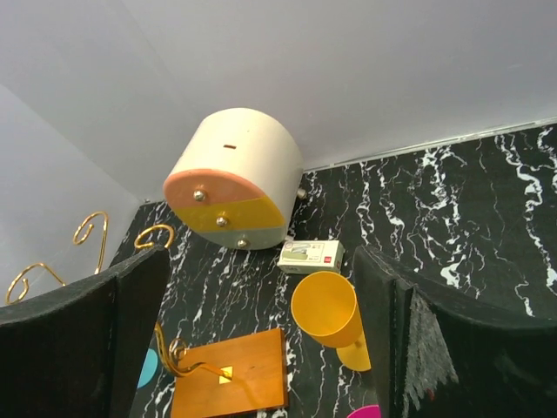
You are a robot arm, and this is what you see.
Prompt: Check if the spot at pixel (x=14, y=326) is closer to camera than the spot at pixel (x=263, y=142).
Options: Yes | No
Response: Yes

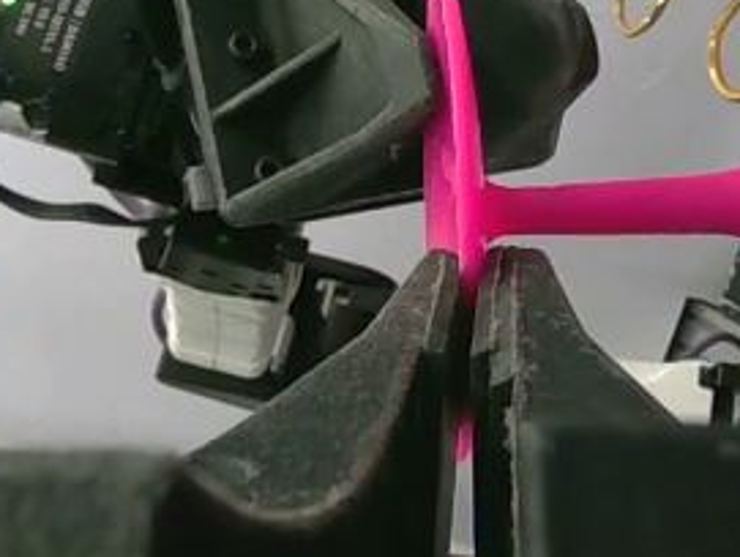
Prompt: Check if the spot at pixel (x=585, y=413) is closer to camera than the spot at pixel (x=372, y=555).
Options: Yes | No
Response: No

